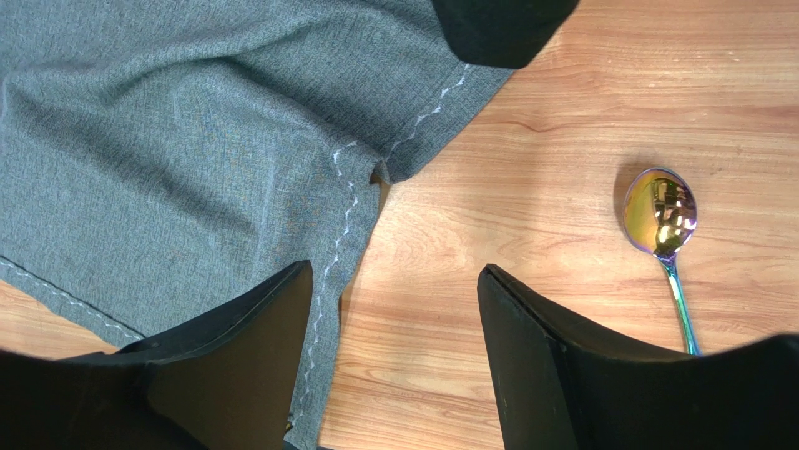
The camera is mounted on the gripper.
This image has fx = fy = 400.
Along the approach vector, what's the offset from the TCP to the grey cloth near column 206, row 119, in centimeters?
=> 15.8
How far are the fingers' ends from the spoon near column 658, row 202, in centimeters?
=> 14.3
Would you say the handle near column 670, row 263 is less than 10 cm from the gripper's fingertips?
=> No
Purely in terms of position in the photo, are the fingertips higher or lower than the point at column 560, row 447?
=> Higher
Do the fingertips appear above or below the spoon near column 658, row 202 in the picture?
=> Below
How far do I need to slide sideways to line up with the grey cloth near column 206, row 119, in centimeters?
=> left 13.5
